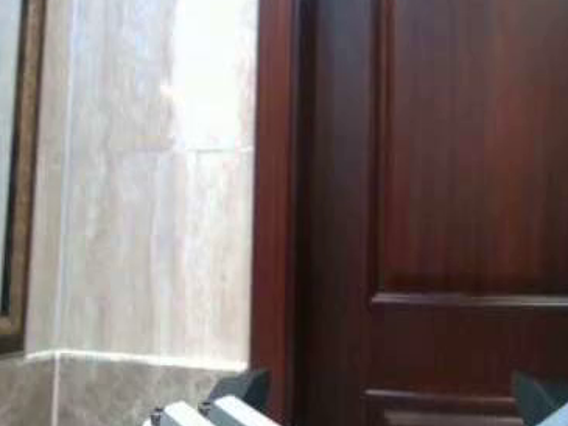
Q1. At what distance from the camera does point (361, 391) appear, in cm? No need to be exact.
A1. The depth is 95 cm.

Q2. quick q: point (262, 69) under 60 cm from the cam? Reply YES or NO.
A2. NO

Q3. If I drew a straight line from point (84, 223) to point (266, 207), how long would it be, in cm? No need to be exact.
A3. About 38 cm.

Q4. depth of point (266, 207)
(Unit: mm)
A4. Maybe 905 mm.

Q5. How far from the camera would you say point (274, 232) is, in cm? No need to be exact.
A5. 90 cm, roughly.

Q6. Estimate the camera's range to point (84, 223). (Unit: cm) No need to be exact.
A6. I'd estimate 105 cm.

